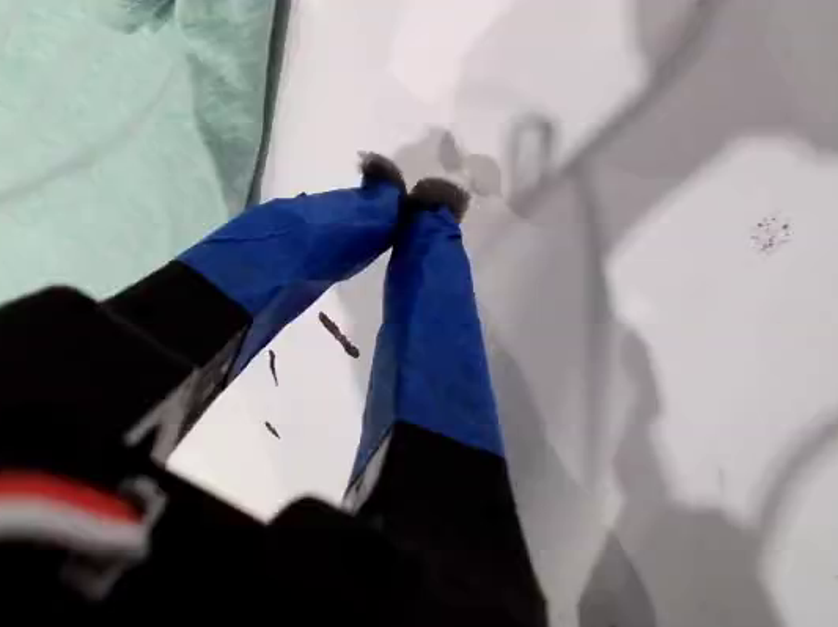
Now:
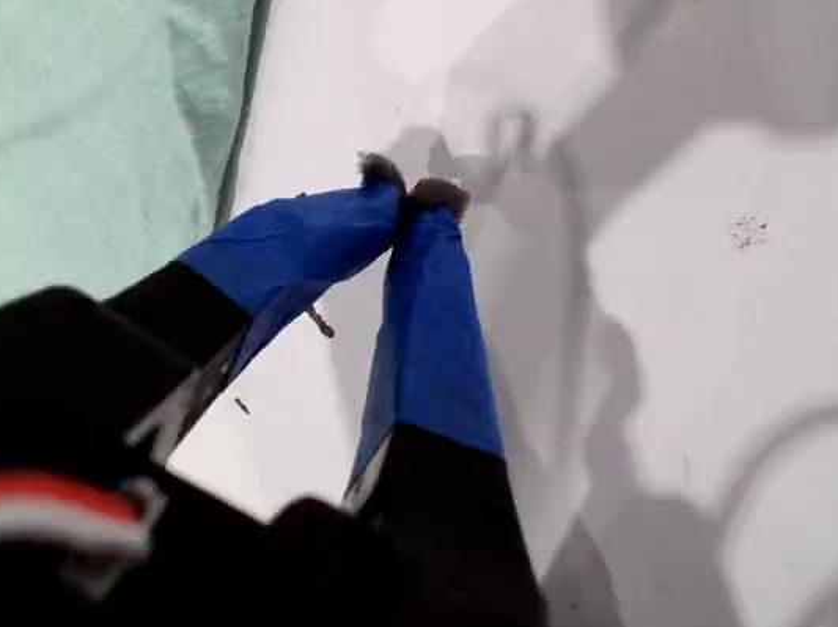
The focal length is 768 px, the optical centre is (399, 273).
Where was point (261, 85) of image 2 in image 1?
[281, 112]
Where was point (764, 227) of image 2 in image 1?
[787, 227]
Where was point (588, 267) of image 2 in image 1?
[610, 277]
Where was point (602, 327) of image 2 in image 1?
[625, 336]
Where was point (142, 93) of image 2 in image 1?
[168, 127]
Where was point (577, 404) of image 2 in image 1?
[605, 416]
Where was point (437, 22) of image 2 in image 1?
[447, 40]
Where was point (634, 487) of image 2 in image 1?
[669, 501]
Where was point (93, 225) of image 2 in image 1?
[125, 257]
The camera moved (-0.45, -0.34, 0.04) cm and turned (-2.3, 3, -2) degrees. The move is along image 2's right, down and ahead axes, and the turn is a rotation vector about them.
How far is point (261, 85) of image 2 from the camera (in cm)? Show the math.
In image 1: (281, 112)
Lens distortion: small
Corrected for the turn = (281, 112) rotated by (2.3, -3, 2) degrees = (245, 73)
Parallax in x = 245 - 261 = -16 px
Pixels from centre = 245 - 399 = -154 px
Depth = (focal length * move right - pixels from centre * move ahead) / parallax = (768 * (-0.45) - (-154) * 0.04) / (-16) = (-345.6 - (-6.16)) / (-16) = -339.44 / (-16) = 21.2 cm
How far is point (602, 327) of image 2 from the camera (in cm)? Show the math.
In image 1: (625, 336)
Lens distortion: small
Corrected for the turn = (625, 336) rotated by (2.3, -3, 2) degrees = (580, 311)
Parallax in x = 580 - 602 = -22 px
Pixels from centre = 580 - 399 = 181 px
Depth = (focal length * move right - pixels from centre * move ahead) / parallax = (768 * (-0.45) - 181 * 0.04) / (-22) = (-345.6 - 7.24) / (-22) = -352.84 / (-22) = 16.0 cm
